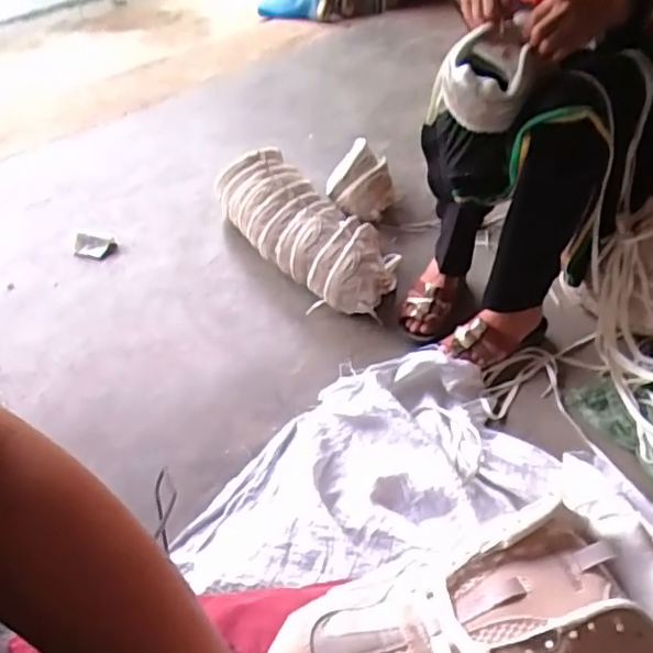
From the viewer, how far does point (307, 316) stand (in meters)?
1.180

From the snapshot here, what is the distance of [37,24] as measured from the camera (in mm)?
1725

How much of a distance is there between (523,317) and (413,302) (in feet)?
0.623

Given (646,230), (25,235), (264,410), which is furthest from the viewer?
(25,235)

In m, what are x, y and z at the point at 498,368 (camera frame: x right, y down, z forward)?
(0.295, 0.073, 1.091)

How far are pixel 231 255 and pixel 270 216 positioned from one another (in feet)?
0.482

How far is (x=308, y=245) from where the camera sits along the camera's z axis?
113.7 centimetres

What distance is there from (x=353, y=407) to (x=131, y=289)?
0.467 m

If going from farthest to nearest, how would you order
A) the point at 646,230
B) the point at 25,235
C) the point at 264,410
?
1. the point at 25,235
2. the point at 264,410
3. the point at 646,230

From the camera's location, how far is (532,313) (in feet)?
3.496

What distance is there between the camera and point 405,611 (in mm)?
364

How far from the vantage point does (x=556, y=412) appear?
1.050m

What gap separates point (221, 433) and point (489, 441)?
0.430m

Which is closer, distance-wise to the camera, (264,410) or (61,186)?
(264,410)

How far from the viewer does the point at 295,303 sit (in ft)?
3.893

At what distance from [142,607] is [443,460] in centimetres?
72.8

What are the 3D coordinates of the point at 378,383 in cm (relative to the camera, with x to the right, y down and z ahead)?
(8.6, 9.3, 104.1)

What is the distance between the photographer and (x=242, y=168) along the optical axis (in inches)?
47.40

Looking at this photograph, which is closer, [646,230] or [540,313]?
[646,230]

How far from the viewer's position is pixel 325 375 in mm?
1101

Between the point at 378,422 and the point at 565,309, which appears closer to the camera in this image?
the point at 378,422

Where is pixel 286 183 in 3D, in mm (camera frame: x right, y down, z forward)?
(-76, -270, 1198)

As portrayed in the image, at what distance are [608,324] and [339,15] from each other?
2.717ft
